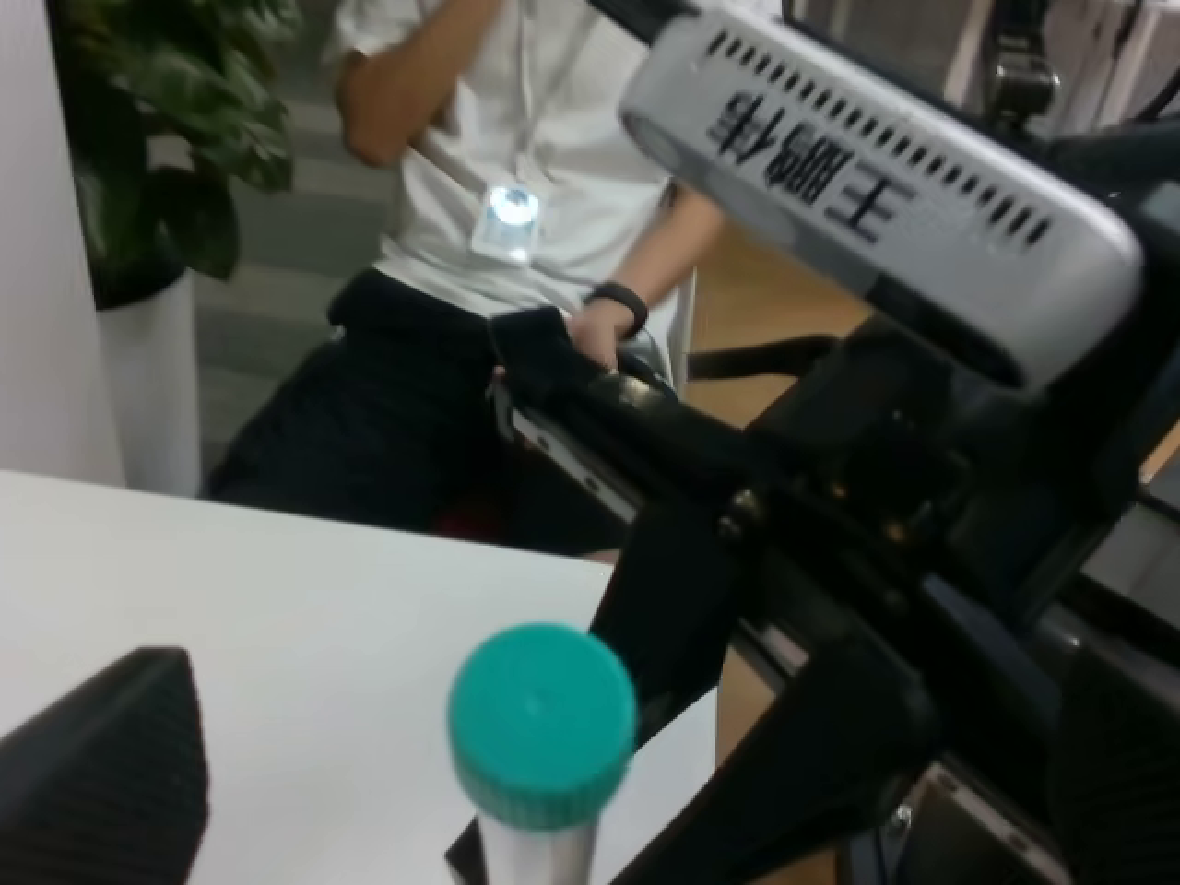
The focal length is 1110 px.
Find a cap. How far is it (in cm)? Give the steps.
Position in the image: (539, 725)
Edges: (542, 624), (542, 830)
Span in the image = 830 - 624 = 206 px
Physical span ≈ 2.3 cm
Distance from the camera = focal length × physical span / span in the image = 1110 × 2.3 / 206 = 12.4 cm
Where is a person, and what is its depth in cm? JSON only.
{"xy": [500, 222], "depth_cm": 99.8}
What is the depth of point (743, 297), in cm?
227.6
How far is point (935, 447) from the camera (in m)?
0.194
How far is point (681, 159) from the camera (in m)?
0.176
